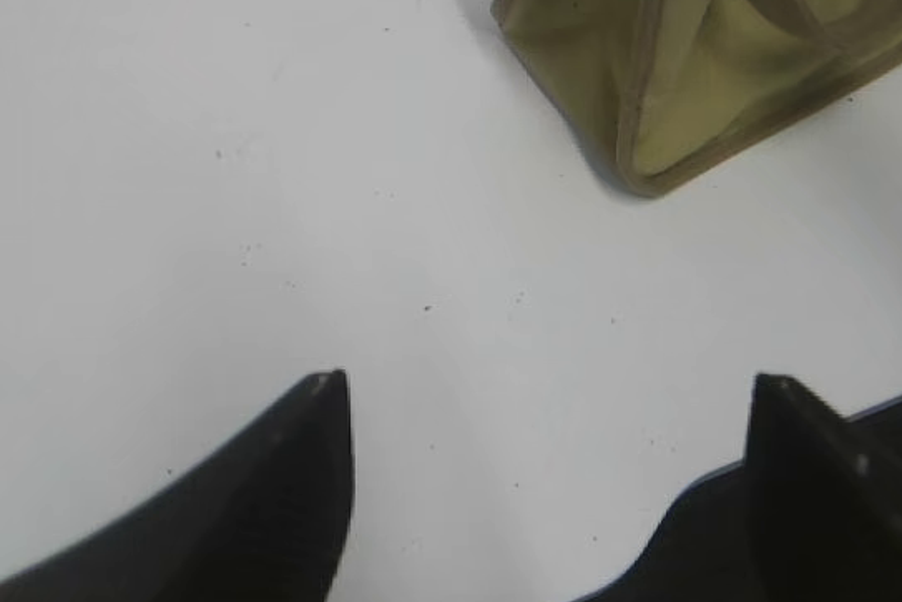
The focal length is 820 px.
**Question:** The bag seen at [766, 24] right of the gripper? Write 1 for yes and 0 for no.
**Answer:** 1

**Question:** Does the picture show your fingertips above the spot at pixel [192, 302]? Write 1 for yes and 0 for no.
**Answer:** 0.

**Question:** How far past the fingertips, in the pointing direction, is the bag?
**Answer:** Around 28.3 cm to go.

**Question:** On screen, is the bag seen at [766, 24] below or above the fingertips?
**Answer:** The bag seen at [766, 24] appears above the fingertips in the camera image.

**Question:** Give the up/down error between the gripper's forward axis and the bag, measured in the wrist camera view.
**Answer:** Moving 1.8 cm up aligns it.

